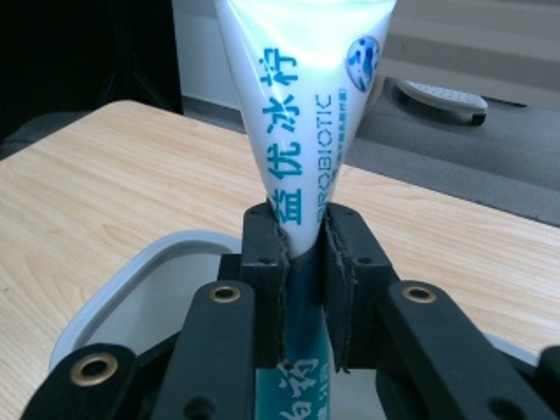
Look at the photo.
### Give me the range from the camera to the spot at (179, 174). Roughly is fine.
36 cm

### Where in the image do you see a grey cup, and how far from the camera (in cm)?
I can't find the grey cup in this picture.

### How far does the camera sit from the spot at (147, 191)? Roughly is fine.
34 cm

